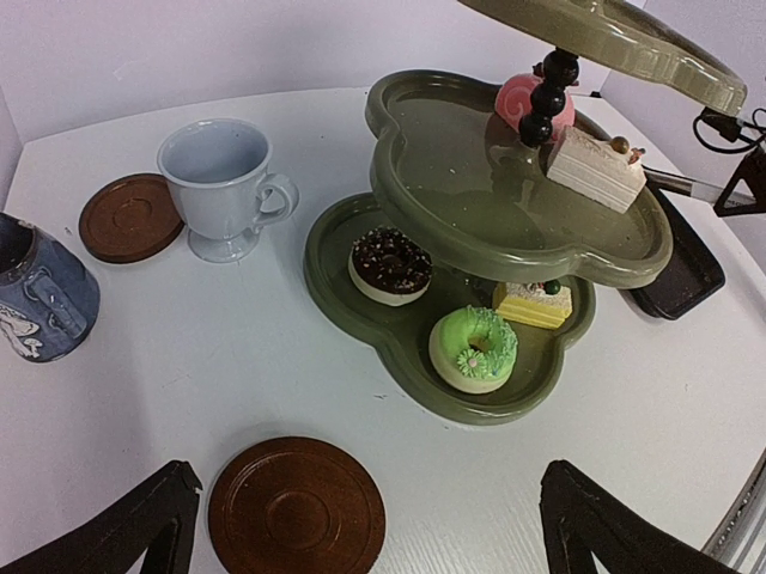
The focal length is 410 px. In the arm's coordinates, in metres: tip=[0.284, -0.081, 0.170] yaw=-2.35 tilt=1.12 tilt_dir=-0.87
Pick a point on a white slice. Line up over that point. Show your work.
White slice: at (595, 168)
Spot straight below the gripper: (321, 526)
Error right in the picture ≈ 0.153 m
Error up in the picture ≈ 0.189 m
Picture right, in the arm's axes = (cos(yaw), sin(yaw)) = (cos(-2.35), sin(-2.35)) = (-0.703, -0.711)
Picture up, in the arm's axes = (-sin(yaw), cos(yaw)) = (0.711, -0.703)
Move = error right · picture right + error up · picture up = 0.153 · (-0.703, -0.711) + 0.189 · (0.711, -0.703) = (0.027, -0.242) m
Goal = tip + move = (0.284, -0.081) + (0.027, -0.242) = (0.311, -0.323) m
Length of the move = √(0.027² + (-0.242)²) = 0.244 m
Lined up before moving (within 0.02 m)? 0.244 ≥ 0.02, so no
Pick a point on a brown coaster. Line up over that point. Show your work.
Brown coaster: at (297, 508)
Spot straight below the gripper: (321, 526)
Error right in the picture ≈ -0.014 m
Error up in the picture ≈ 0.010 m
Picture right, in the arm's axes = (cos(yaw), sin(yaw)) = (cos(-2.35), sin(-2.35)) = (-0.703, -0.711)
Picture up, in the arm's axes = (-sin(yaw), cos(yaw)) = (0.711, -0.703)
Move = error right · picture right + error up · picture up = -0.014 · (-0.703, -0.711) + 0.010 · (0.711, -0.703) = (0.017, 0.003) m
Goal = tip + move = (0.284, -0.081) + (0.017, 0.003) = (0.301, -0.078) m
Length of the move = √(0.017² + 0.003²) = 0.017 m
Lined up before moving (within 0.02 m)? 0.017 < 0.02, so yes
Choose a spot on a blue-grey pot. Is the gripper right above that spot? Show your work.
Blue-grey pot: at (42, 293)
Spot straight below the gripper: (321, 526)
Error right in the picture ≈ -0.190 m
Error up in the picture ≈ 0.097 m
Picture right, in the arm's axes = (cos(yaw), sin(yaw)) = (cos(-2.35), sin(-2.35)) = (-0.703, -0.711)
Picture up, in the arm's axes = (-sin(yaw), cos(yaw)) = (0.711, -0.703)
Move = error right · picture right + error up · picture up = -0.190 · (-0.703, -0.711) + 0.097 · (0.711, -0.703) = (0.203, 0.067) m
Goal = tip + move = (0.284, -0.081) + (0.203, 0.067) = (0.487, -0.014) m
Length of the move = √(0.203² + 0.067²) = 0.214 m
Lined up (within 0.02 m)? 0.214 ≥ 0.02, so no
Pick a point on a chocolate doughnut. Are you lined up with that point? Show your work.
Chocolate doughnut: at (391, 264)
Spot straight below the gripper: (321, 526)
Error right in the picture ≈ 0.042 m
Error up in the picture ≈ 0.193 m
Picture right, in the arm's axes = (cos(yaw), sin(yaw)) = (cos(-2.35), sin(-2.35)) = (-0.703, -0.711)
Picture up, in the arm's axes = (-sin(yaw), cos(yaw)) = (0.711, -0.703)
Move = error right · picture right + error up · picture up = 0.042 · (-0.703, -0.711) + 0.193 · (0.711, -0.703) = (0.108, -0.166) m
Goal = tip + move = (0.284, -0.081) + (0.108, -0.166) = (0.392, -0.247) m
Length of the move = √(0.108² + (-0.166)²) = 0.198 m
Lined up (within 0.02 m)? 0.198 ≥ 0.02, so no
